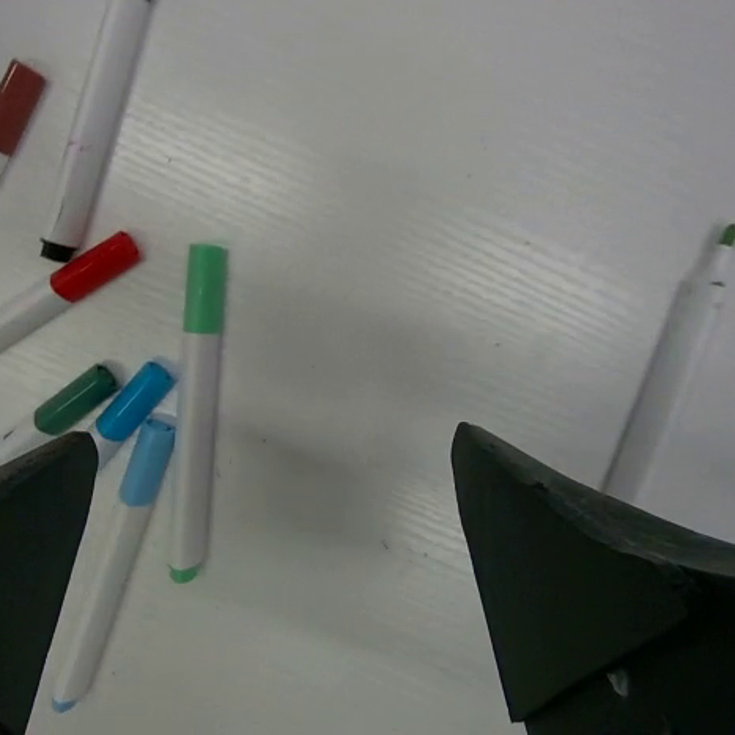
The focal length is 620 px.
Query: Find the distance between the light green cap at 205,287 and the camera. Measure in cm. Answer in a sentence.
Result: The camera is 21.3 centimeters from the light green cap at 205,287.
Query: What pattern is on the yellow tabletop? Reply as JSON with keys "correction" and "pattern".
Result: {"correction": "The tabletop is white, not yellow.", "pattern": "plain, with no printed pattern"}
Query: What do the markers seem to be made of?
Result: They seem to be made of plastic.
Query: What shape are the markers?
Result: Long, thin cylinders
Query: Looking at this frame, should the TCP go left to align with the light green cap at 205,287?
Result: yes
